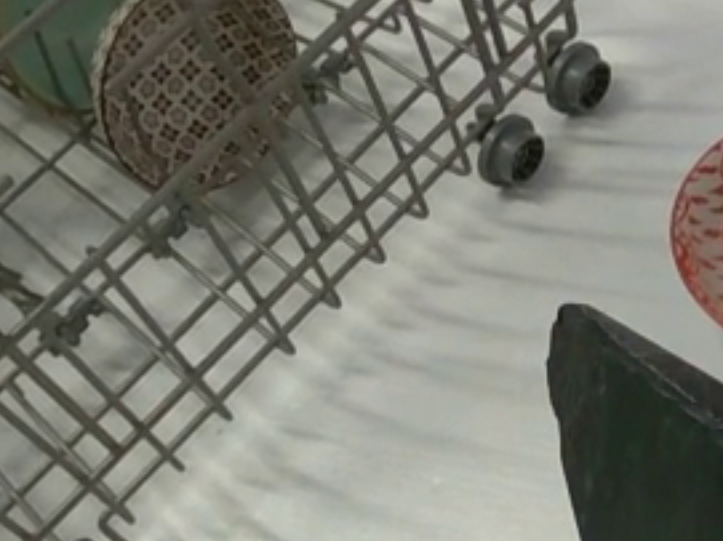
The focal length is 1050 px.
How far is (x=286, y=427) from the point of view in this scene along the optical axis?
1.583 feet

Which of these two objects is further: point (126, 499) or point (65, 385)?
point (65, 385)

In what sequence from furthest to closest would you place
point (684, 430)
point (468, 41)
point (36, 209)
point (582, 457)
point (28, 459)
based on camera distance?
point (36, 209) > point (468, 41) > point (28, 459) > point (582, 457) > point (684, 430)

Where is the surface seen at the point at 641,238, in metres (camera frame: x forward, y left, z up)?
(0.479, -0.124, 0.015)

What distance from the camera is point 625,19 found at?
1.821 feet

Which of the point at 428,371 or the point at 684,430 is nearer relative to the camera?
the point at 684,430

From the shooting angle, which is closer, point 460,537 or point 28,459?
point 460,537

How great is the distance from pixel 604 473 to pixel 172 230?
0.433m

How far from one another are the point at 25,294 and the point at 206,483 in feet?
0.488

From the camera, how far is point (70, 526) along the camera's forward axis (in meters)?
0.478

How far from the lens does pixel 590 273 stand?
477mm

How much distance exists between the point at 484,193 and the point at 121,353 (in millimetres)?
194

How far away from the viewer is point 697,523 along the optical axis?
0.326ft

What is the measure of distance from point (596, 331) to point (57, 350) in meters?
0.428

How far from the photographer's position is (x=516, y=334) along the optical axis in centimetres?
47.2

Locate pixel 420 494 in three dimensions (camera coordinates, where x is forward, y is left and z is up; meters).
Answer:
(0.445, -0.023, -0.092)

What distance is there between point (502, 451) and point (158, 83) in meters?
0.236

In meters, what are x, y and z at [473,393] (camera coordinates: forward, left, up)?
(0.463, -0.047, -0.052)

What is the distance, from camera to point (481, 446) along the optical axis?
1.469 ft

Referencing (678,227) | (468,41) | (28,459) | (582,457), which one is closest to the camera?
(582,457)

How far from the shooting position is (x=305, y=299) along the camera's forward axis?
518 mm

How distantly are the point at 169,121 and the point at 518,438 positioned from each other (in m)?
0.228

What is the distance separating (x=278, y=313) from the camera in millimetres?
517
